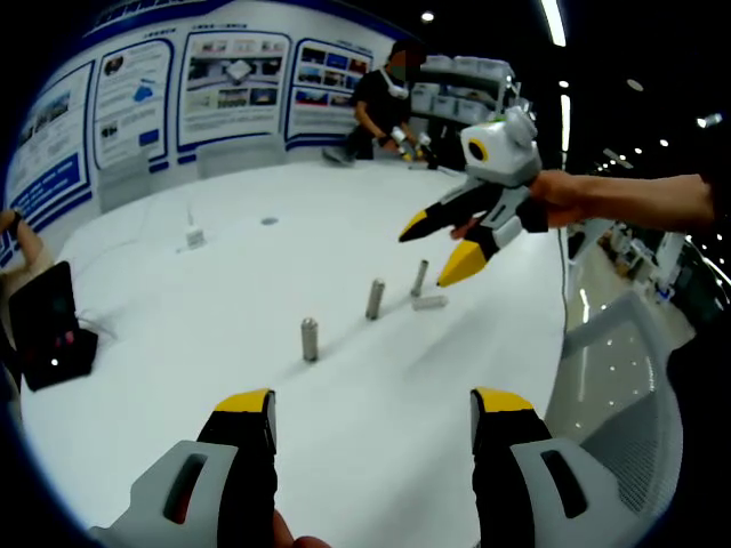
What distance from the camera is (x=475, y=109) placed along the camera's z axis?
181.6 centimetres

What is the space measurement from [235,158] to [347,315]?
36.51 inches

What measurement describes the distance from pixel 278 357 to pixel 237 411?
178mm

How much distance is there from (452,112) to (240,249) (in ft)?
8.547

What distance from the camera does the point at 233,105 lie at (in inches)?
53.11

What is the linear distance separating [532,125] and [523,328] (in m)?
0.297

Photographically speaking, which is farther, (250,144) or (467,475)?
(250,144)

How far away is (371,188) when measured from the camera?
78.8cm

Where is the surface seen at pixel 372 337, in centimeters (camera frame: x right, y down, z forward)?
(0.4, 6.8, 28.0)

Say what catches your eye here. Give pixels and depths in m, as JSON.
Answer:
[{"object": "spring", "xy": [432, 303], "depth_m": 0.337}]

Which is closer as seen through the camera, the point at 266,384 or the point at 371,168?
the point at 266,384

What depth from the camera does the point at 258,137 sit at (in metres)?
0.841

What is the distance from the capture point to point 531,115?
2.251m

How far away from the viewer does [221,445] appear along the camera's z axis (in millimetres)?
47

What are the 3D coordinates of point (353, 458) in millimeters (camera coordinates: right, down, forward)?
(-14, 151, 164)

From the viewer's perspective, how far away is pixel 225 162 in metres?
0.791

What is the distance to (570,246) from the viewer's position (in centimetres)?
95.4

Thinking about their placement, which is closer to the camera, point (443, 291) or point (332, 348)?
point (332, 348)
